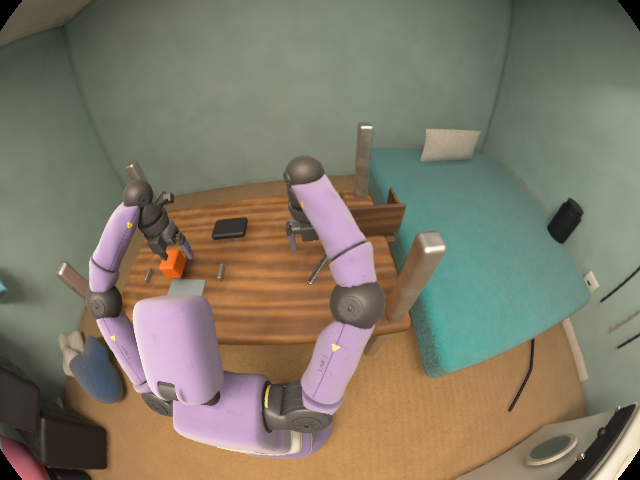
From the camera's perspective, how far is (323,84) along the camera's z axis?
66.35 inches

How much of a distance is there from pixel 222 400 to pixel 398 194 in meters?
1.490

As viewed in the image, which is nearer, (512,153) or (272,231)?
(272,231)

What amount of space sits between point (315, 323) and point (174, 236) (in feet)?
1.313

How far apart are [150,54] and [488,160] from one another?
11.320ft

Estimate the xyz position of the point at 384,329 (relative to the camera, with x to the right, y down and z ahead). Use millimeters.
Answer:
(168, 233, 553)

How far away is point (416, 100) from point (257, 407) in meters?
2.433

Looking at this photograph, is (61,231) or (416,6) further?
(61,231)

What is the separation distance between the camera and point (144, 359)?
0.211 metres

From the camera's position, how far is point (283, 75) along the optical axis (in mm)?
1593

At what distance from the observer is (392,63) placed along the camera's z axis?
1531 millimetres

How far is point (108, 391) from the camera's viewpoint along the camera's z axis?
2.584ft

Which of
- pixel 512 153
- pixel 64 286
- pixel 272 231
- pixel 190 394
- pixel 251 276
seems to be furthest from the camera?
pixel 512 153

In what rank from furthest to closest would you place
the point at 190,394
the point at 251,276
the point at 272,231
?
the point at 272,231
the point at 251,276
the point at 190,394

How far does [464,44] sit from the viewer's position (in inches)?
50.65

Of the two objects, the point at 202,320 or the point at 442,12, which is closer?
the point at 202,320

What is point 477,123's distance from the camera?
76.08 inches

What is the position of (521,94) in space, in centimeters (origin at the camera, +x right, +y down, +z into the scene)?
(195.8, -141.4, 129.5)

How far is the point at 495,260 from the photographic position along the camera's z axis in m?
1.086

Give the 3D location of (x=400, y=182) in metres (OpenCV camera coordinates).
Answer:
(0.586, -0.419, 1.574)

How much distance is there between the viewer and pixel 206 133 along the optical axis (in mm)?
1905

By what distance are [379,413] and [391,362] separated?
32.2cm

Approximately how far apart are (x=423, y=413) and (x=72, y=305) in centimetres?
301.5
